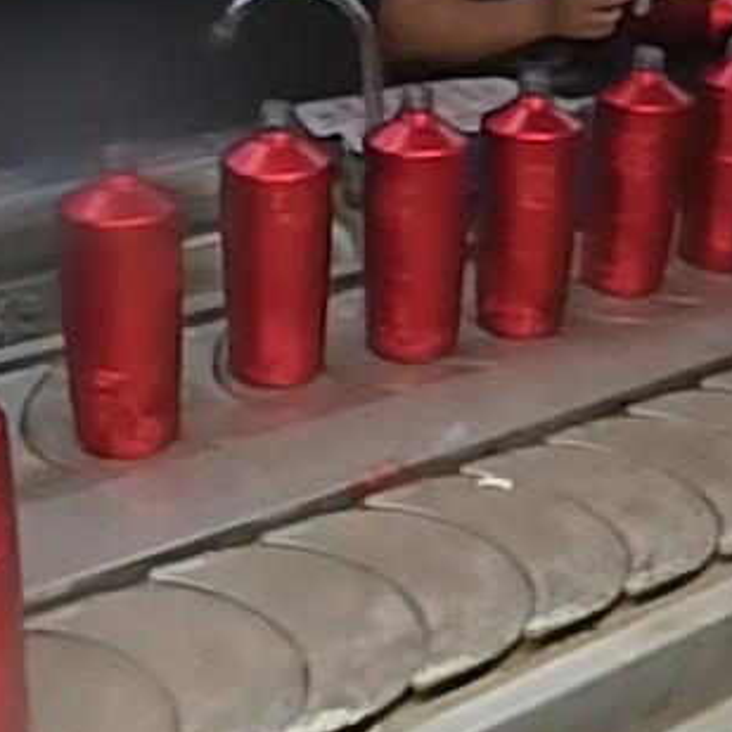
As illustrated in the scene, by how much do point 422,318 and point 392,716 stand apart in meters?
0.416

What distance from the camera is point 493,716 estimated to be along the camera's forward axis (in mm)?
745

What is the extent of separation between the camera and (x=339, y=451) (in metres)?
0.958

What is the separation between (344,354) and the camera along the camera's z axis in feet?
3.642

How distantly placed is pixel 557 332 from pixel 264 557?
38.1cm

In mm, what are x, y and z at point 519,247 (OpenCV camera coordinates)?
(124, -95, 1111)

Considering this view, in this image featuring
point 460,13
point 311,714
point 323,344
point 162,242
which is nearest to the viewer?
point 311,714

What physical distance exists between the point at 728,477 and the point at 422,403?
0.221 metres

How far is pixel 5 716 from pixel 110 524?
17.1 cm

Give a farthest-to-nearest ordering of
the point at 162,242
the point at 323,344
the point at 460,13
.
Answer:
1. the point at 460,13
2. the point at 323,344
3. the point at 162,242

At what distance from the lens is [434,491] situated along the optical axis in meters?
0.938

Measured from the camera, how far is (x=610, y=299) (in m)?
1.214

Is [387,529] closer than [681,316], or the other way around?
[387,529]

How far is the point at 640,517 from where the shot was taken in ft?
3.006

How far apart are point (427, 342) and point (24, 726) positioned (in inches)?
18.67

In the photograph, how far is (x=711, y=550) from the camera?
87.7 centimetres

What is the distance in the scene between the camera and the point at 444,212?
3.522 ft

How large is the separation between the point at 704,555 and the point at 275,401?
35.5 centimetres

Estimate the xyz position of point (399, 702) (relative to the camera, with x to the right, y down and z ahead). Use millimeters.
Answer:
(18, 176, 755)

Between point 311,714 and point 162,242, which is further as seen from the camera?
point 162,242

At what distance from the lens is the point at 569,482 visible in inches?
37.64

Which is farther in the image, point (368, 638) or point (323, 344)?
point (323, 344)

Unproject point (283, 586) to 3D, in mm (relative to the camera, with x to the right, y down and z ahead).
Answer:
(-49, 130, 850)
